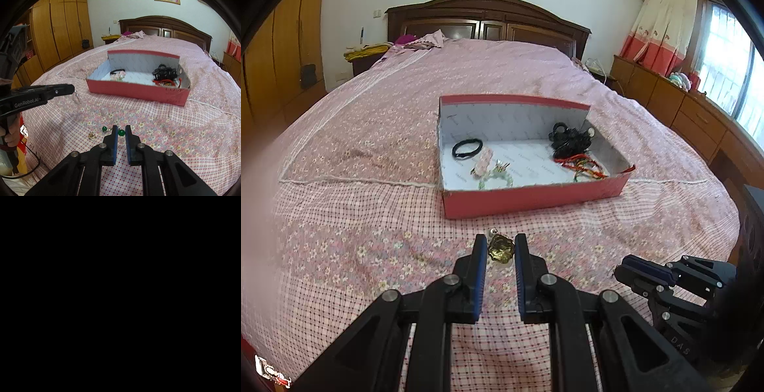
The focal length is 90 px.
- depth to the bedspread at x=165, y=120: 7 inches
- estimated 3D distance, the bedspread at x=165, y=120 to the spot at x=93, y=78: 9 inches
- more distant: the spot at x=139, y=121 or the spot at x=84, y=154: The spot at x=139, y=121
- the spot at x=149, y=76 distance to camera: 12 inches
